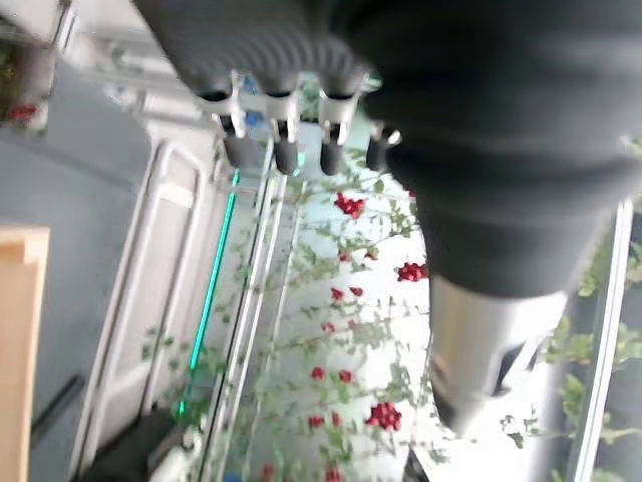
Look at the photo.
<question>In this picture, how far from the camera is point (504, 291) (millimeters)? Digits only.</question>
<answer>67</answer>
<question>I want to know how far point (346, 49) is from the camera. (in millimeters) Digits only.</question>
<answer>69</answer>
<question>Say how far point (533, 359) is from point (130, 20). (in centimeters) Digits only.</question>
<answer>144.5</answer>
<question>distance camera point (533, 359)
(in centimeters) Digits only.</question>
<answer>8.9</answer>
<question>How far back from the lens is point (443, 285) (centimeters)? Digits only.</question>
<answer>7.7</answer>
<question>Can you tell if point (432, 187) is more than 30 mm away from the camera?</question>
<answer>yep</answer>
